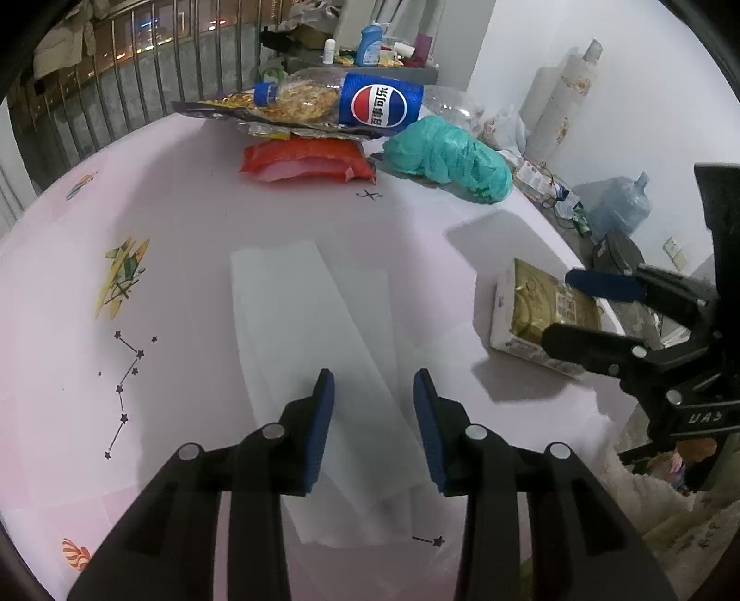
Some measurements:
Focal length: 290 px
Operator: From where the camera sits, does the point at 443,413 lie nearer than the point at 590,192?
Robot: yes
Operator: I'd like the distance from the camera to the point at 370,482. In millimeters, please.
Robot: 114 mm
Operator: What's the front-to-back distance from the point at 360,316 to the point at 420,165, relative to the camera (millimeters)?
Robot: 55 mm
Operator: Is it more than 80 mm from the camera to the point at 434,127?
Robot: yes
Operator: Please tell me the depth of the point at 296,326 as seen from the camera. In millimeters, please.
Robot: 148 mm
